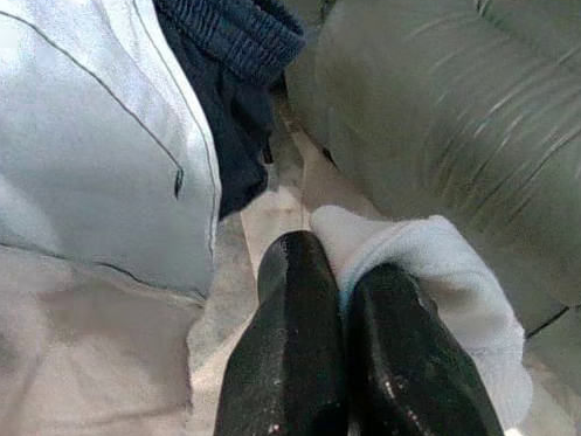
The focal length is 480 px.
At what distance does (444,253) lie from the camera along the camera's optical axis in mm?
86

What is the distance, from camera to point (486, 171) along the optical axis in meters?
0.60

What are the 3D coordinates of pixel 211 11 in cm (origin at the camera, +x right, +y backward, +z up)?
(-3.4, -20.7, 8.8)

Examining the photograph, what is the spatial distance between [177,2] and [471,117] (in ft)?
1.62

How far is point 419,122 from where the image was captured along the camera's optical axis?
645mm

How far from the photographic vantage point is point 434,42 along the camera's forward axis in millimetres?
647

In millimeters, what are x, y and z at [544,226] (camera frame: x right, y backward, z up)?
(309, -571, -10)

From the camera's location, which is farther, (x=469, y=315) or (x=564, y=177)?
(x=564, y=177)

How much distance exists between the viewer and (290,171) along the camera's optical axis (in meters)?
0.97

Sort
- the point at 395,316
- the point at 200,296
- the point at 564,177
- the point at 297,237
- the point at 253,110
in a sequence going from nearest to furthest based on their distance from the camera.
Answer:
the point at 395,316
the point at 297,237
the point at 200,296
the point at 253,110
the point at 564,177

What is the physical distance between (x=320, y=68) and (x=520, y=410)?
709 millimetres

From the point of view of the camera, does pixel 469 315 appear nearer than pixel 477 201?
Yes

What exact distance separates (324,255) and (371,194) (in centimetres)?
77.7

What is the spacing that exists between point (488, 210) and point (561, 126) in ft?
0.43

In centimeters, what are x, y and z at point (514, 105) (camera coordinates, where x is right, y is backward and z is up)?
(28.1, -59.1, 14.0)

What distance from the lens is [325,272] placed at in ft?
0.26

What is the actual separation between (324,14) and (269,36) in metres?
0.57

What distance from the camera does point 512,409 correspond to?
10.3 centimetres

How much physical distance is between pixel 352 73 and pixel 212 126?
0.53 meters

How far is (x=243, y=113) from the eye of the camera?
0.25m

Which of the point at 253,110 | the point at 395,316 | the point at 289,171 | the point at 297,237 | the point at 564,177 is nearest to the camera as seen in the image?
the point at 395,316

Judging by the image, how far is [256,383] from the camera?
0.197ft
